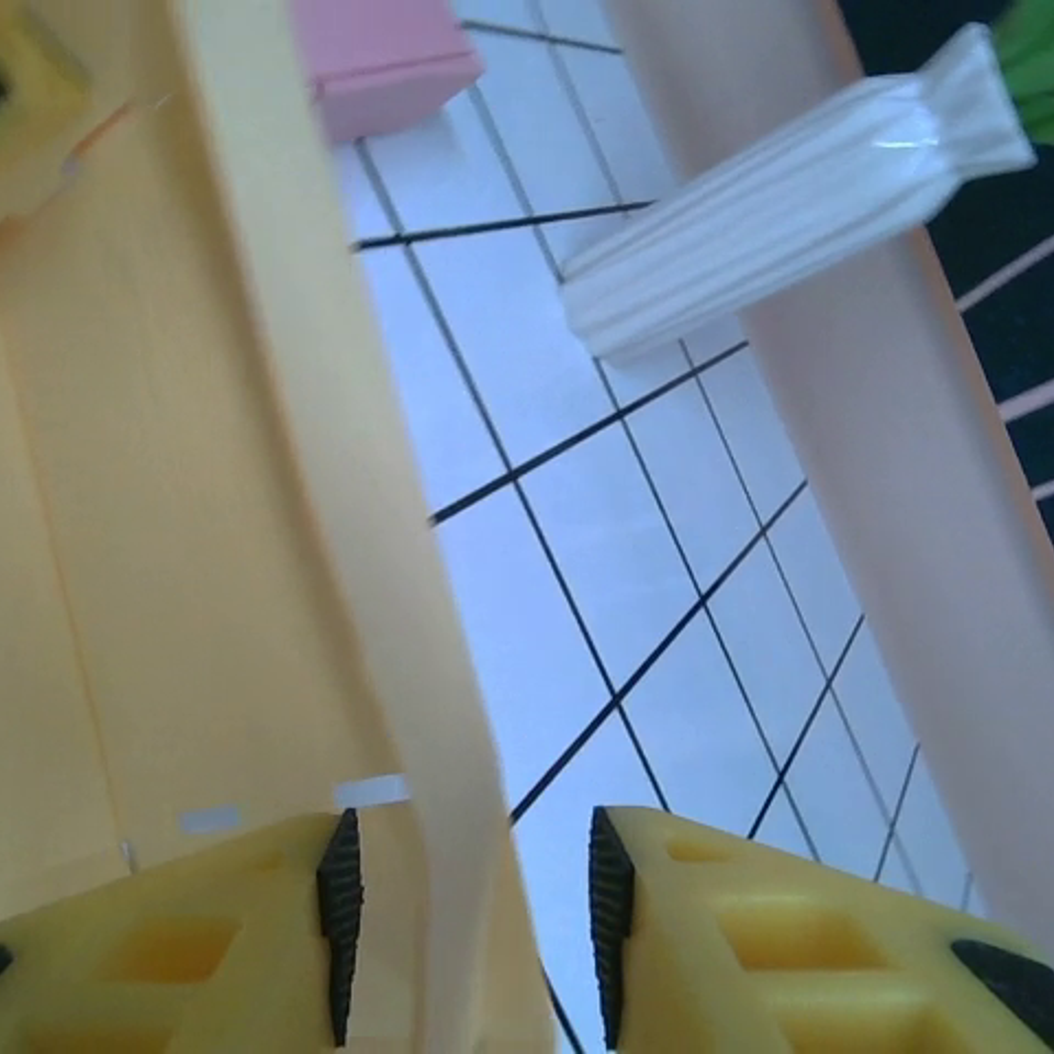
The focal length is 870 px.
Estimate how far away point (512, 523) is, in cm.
33.2
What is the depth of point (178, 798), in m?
0.188
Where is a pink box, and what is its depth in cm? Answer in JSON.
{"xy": [385, 60], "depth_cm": 28.0}
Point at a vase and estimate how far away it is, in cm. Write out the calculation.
Pixel: (879, 154)
Edges: (760, 141), (824, 266)
Apparent size = √((824 − 760)² + (266 − 141)²) = 140 px
Actual size ≈ 5.5 cm
Depth = focal length × actual size / apparent size = 870 × 5.5 / 140 = 34.2 cm
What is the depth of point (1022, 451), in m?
0.532
